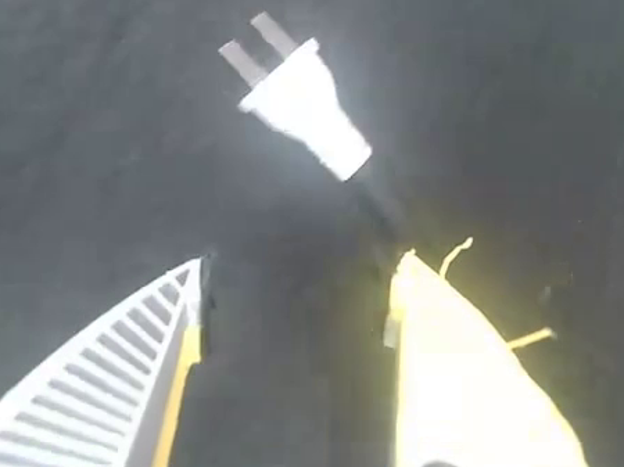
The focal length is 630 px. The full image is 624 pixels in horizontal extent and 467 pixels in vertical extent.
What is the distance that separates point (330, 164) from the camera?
0.588 feet

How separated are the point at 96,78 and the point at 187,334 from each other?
85 millimetres

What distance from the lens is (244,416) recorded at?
0.176 metres

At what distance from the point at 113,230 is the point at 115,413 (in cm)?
8.5

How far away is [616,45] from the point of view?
201 mm

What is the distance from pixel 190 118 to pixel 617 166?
0.437ft

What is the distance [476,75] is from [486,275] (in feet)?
0.195

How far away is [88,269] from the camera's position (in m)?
0.164

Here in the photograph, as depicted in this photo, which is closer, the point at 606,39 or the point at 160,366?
the point at 160,366

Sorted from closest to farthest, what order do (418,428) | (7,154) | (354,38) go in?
(418,428) < (7,154) < (354,38)

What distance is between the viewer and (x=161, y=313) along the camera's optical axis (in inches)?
4.30

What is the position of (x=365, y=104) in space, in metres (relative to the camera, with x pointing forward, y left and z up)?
(0.181, -0.015, 0.037)

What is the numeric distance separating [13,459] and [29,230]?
3.64 inches

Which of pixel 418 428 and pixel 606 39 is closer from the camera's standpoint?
pixel 418 428

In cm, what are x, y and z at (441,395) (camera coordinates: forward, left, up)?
(9.1, -1.8, -2.2)

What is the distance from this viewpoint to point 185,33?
16.7cm

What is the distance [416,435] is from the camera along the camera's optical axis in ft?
0.274

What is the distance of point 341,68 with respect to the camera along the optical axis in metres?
0.179

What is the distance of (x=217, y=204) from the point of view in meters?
0.171

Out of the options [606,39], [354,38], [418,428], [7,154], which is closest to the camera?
[418,428]

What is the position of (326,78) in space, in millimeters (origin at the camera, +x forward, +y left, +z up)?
(177, -4, 44)

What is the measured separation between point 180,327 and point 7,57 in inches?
3.77

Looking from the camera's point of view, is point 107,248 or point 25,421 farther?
point 107,248
